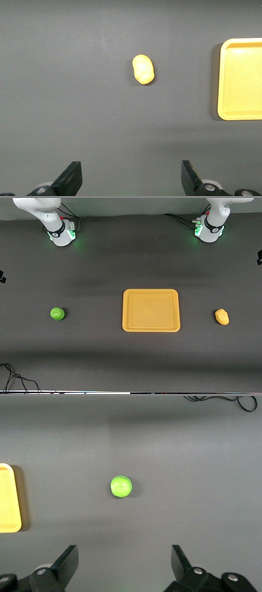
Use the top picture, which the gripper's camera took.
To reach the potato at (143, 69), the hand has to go right.
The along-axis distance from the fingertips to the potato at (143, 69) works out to 38.0cm.
